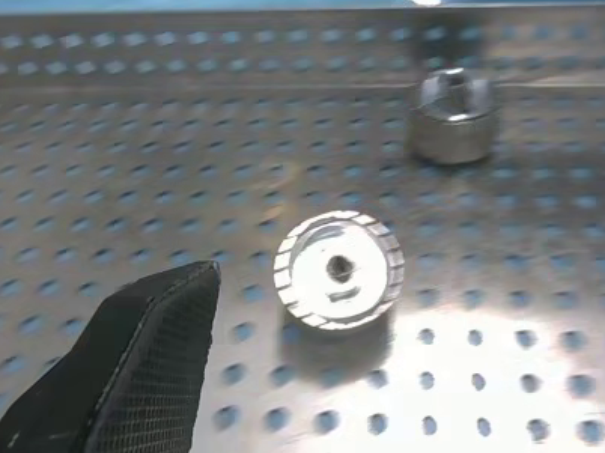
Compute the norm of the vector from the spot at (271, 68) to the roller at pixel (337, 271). 0.13 m
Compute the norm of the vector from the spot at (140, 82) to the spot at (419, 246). 0.16 m
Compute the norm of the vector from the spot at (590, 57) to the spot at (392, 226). 0.12 m
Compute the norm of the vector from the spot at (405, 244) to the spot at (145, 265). 0.09 m
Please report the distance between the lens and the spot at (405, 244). 0.21 m
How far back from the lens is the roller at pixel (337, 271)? 0.18 m
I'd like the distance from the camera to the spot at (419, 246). 0.21 m
